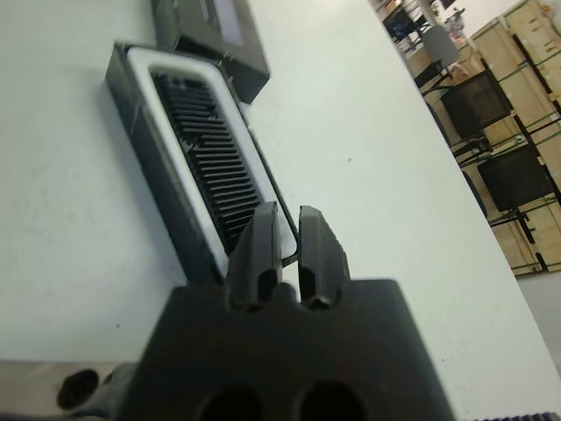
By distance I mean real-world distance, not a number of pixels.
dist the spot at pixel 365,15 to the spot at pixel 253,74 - 19 inches
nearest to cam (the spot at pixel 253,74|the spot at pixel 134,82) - the spot at pixel 134,82
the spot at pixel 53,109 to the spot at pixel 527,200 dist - 115 inches
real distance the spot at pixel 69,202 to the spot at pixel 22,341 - 2 inches
